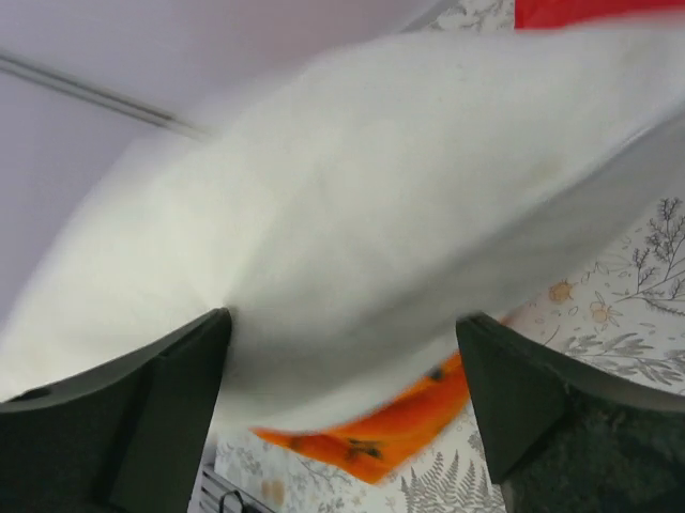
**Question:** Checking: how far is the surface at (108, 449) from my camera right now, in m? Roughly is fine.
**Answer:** 0.07 m

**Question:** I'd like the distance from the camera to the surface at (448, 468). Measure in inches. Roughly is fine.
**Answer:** 17 in

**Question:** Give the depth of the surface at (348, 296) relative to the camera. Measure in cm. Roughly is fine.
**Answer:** 14 cm

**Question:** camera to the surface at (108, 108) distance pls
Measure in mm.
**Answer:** 844 mm

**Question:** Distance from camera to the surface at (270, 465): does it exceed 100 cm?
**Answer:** no

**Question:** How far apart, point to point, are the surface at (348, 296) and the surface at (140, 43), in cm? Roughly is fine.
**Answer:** 74 cm

